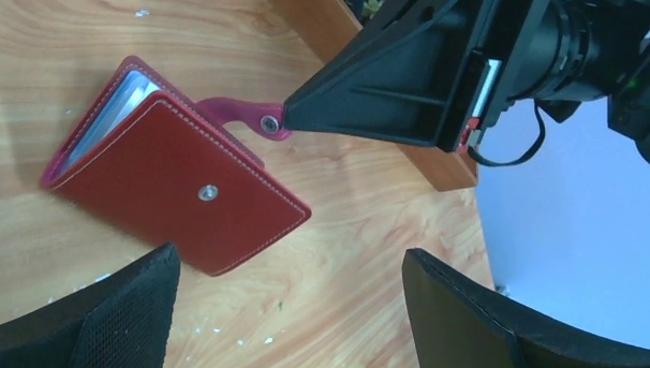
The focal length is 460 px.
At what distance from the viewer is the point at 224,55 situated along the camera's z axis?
31.5 centimetres

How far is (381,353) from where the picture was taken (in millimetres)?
418

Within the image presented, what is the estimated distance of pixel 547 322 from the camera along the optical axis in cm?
9.0

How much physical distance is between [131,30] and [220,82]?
0.07m

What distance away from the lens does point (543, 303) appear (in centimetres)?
73.9

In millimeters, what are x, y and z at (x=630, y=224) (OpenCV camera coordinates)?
(417, 56, 656)

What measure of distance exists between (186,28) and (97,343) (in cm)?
24.6

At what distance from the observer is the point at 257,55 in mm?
344

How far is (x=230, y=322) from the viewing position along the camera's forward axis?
11.02 inches

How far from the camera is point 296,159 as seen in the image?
1.187 feet

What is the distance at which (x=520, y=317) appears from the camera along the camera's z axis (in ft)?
0.30

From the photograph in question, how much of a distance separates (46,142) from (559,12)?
0.851 feet

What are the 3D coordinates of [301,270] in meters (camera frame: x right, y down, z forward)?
(-0.018, 0.065, 0.345)

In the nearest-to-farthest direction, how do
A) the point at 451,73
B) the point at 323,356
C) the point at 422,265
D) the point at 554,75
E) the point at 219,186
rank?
the point at 422,265
the point at 219,186
the point at 451,73
the point at 554,75
the point at 323,356

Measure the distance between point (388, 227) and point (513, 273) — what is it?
1.267ft

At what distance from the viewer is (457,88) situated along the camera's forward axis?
233mm

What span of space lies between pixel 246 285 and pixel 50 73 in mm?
166

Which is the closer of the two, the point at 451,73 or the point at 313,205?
the point at 451,73

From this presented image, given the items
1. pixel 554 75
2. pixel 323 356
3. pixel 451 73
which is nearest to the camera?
pixel 451 73

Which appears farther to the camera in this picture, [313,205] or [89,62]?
[313,205]

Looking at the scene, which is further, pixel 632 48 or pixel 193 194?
pixel 632 48

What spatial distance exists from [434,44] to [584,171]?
548 mm

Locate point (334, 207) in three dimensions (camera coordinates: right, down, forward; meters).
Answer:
(0.007, 0.020, 0.393)
